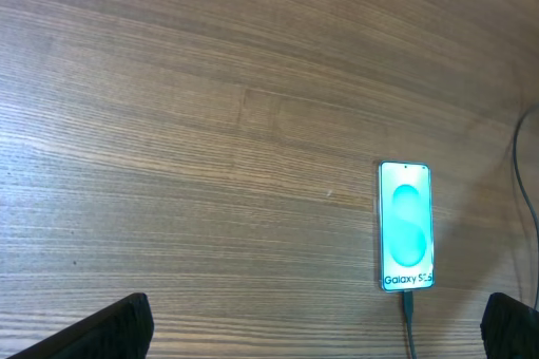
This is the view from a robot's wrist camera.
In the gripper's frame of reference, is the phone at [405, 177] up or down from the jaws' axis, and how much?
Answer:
down by 0.090 m
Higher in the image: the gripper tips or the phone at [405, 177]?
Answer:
the phone at [405, 177]
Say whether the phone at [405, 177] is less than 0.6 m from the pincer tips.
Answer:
yes
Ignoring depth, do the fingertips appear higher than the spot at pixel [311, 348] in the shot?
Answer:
yes
